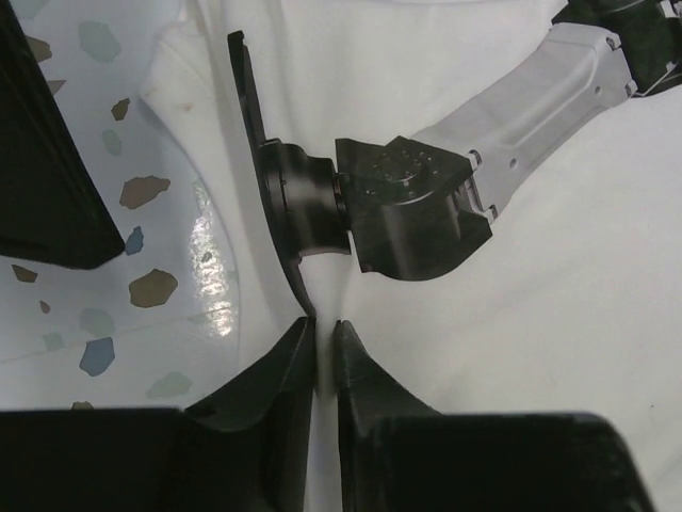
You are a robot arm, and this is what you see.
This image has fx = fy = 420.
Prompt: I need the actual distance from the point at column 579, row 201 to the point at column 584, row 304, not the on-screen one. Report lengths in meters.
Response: 0.042 metres.

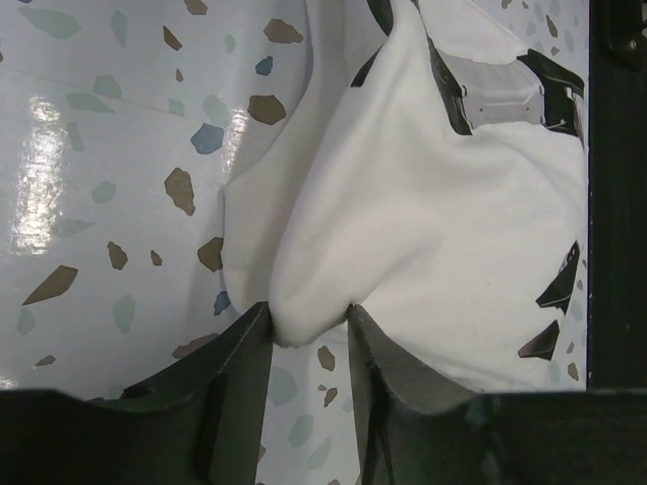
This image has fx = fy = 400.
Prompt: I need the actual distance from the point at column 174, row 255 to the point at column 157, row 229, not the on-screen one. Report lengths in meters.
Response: 0.012 metres.

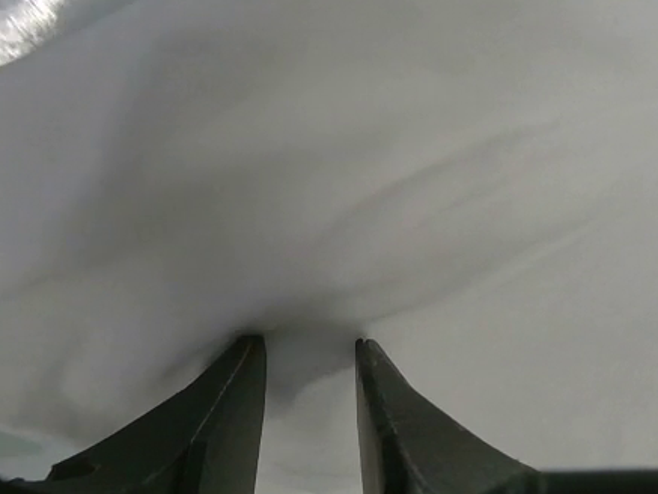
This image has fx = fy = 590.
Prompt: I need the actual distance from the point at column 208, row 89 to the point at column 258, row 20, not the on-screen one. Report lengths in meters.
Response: 0.017 metres.

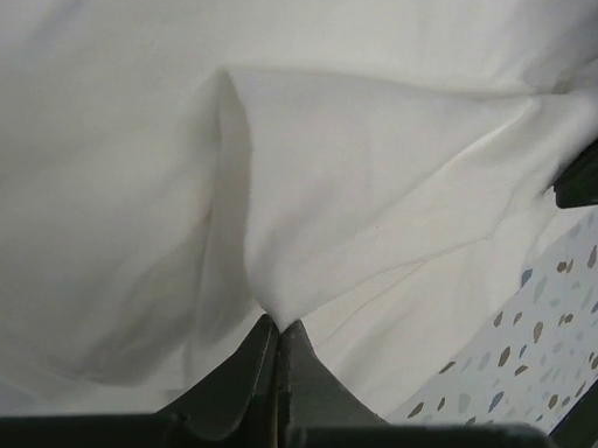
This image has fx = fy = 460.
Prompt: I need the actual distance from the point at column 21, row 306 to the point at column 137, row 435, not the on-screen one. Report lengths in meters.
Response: 0.115 metres.

